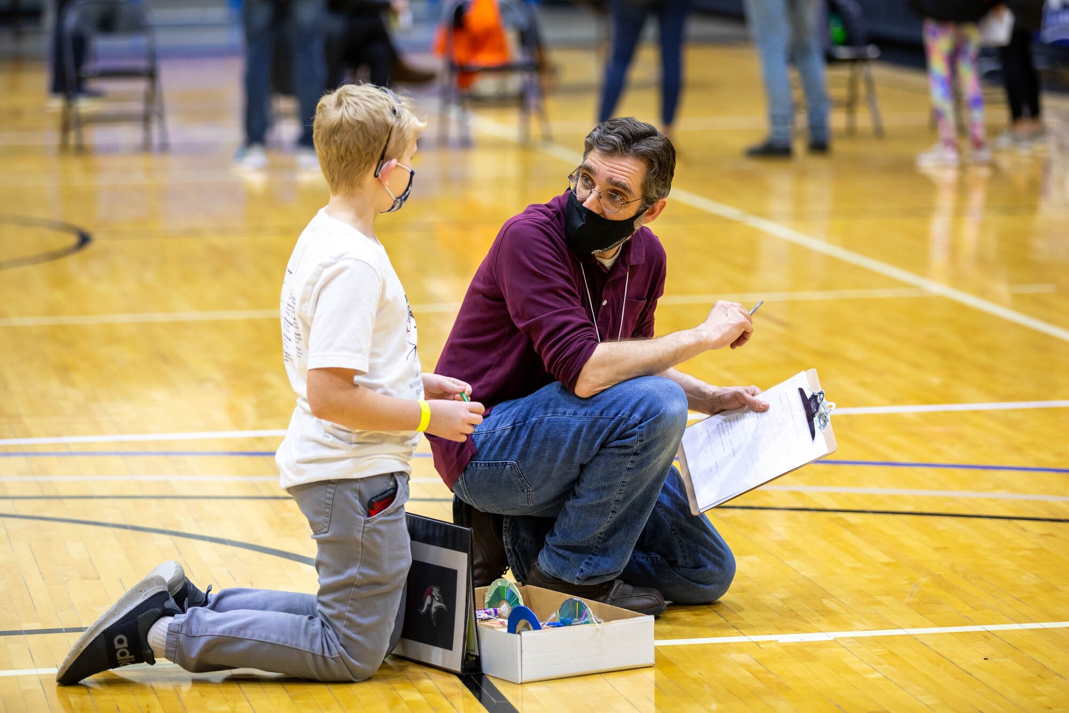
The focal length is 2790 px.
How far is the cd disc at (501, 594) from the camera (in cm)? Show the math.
Opposite edges: (484, 602), (523, 602)
Real size ≈ 6.9 cm
Apparent size = 523 - 484 = 39 px
Distance = focal length × real size / apparent size = 2790 × 6.9 / 39 = 493.6 cm
